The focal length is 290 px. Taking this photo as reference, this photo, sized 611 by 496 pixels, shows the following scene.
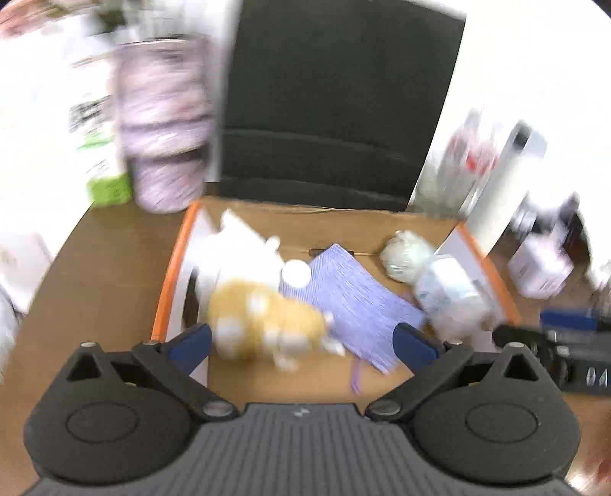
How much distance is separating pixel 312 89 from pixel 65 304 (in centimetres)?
35.9

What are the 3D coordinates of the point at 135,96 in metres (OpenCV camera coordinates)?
(-0.190, -0.178, 0.241)

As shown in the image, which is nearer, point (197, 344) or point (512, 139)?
point (197, 344)

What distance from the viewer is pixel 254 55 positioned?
0.794 ft

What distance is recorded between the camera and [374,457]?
0.043m

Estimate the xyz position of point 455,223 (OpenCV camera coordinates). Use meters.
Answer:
(0.191, -0.041, 0.327)

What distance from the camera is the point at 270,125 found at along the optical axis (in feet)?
0.978

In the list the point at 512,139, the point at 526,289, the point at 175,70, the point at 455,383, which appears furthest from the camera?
the point at 526,289

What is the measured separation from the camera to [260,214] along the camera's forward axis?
0.974 ft

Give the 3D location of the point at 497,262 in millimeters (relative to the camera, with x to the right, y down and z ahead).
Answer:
(315, 12, 391)

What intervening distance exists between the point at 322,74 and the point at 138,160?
0.832 ft

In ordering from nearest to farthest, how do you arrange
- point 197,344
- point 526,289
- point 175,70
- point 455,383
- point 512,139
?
point 455,383 < point 197,344 < point 175,70 < point 512,139 < point 526,289

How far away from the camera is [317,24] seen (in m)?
0.222

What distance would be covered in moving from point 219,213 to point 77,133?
0.841ft

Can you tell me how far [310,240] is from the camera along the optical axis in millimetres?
327

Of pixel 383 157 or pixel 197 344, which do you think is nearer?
pixel 197 344

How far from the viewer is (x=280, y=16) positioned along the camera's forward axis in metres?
0.214

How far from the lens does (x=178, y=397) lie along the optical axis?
0.203ft

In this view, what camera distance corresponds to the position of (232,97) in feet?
0.887

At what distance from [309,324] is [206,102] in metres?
0.275

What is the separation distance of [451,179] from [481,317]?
0.269 m

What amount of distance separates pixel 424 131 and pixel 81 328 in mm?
431

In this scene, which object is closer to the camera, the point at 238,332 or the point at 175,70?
the point at 238,332
